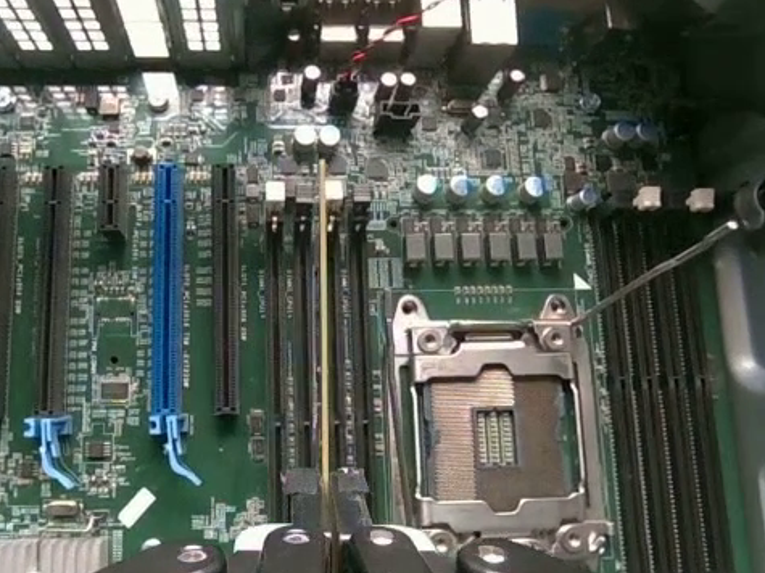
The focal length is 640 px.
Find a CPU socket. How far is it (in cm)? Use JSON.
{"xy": [495, 424], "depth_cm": 22.6}
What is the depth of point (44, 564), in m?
0.205
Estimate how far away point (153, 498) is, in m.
0.218
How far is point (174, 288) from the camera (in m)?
0.224
